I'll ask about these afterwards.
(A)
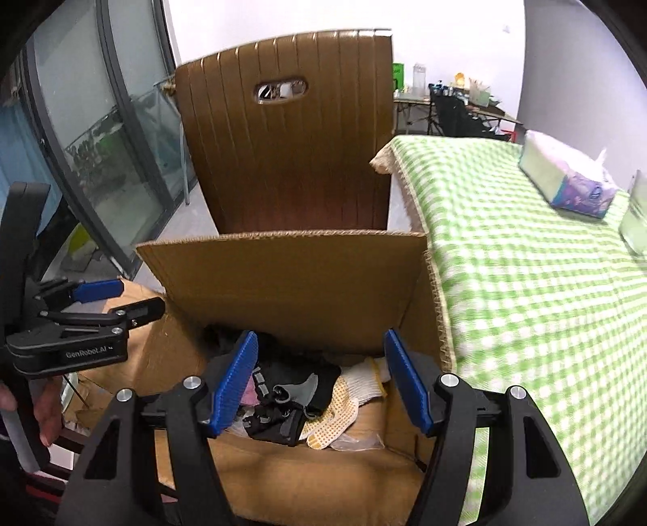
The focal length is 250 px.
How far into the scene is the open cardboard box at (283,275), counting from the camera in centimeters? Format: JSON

{"estimate_cm": 23}

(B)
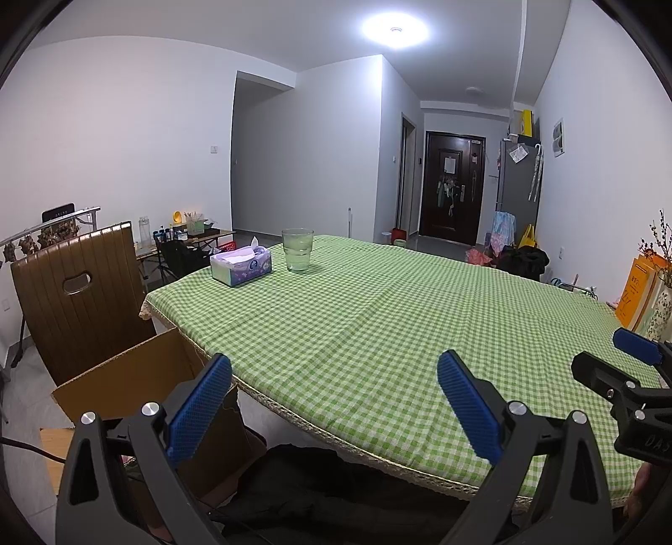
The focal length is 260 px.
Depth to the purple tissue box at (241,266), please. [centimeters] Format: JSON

{"estimate_cm": 59}

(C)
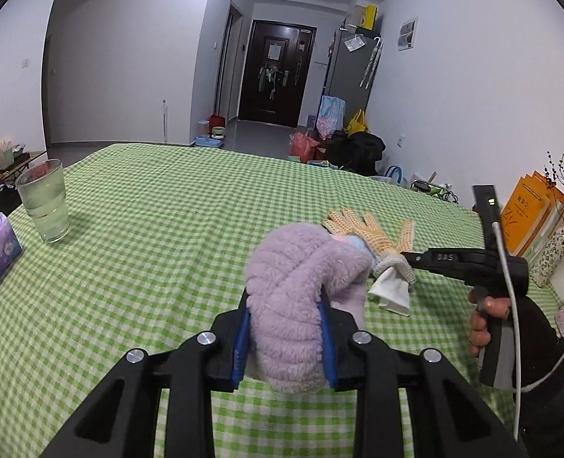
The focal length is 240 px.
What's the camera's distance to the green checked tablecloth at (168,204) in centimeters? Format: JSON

{"estimate_cm": 35}

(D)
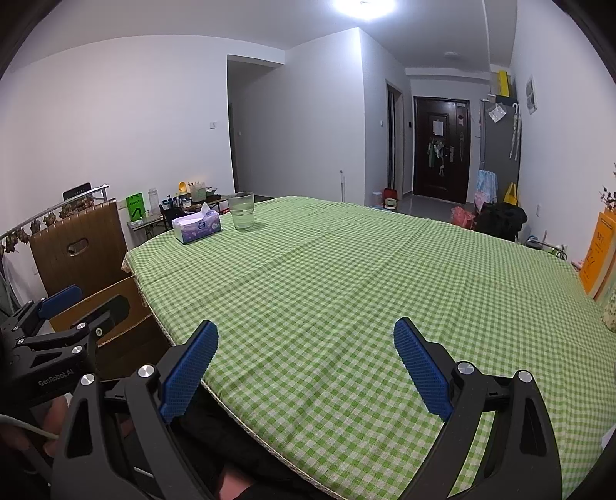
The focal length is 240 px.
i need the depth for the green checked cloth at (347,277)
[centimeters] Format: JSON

{"estimate_cm": 45}

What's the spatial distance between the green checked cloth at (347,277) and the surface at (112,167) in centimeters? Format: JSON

{"estimate_cm": 258}

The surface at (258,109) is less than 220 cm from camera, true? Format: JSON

{"estimate": false}

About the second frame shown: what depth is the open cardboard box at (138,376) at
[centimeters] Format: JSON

{"estimate_cm": 35}

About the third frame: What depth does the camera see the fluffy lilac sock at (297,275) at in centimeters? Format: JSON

{"estimate_cm": 10}

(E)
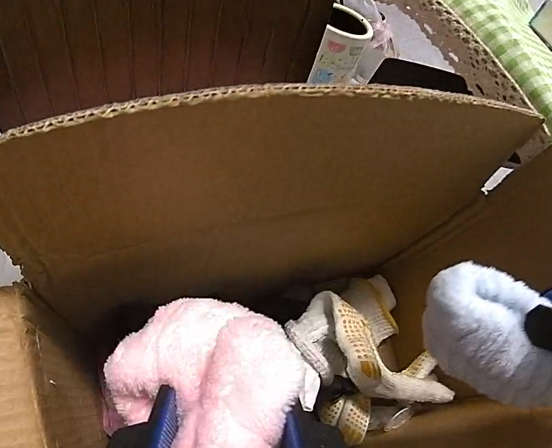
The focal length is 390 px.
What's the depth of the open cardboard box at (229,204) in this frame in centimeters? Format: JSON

{"estimate_cm": 17}

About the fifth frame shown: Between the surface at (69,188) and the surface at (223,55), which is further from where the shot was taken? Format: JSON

{"estimate": "surface at (223,55)"}

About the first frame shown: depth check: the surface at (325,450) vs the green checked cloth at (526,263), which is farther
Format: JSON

{"estimate": "surface at (325,450)"}

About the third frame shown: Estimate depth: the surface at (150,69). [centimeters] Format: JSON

{"estimate_cm": 198}

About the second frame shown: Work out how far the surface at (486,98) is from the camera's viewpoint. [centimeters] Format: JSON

{"estimate_cm": 287}

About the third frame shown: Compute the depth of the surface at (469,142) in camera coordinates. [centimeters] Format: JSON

{"estimate_cm": 89}

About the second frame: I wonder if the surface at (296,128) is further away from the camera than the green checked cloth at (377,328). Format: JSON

{"estimate": true}

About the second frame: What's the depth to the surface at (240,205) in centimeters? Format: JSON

{"estimate_cm": 417}

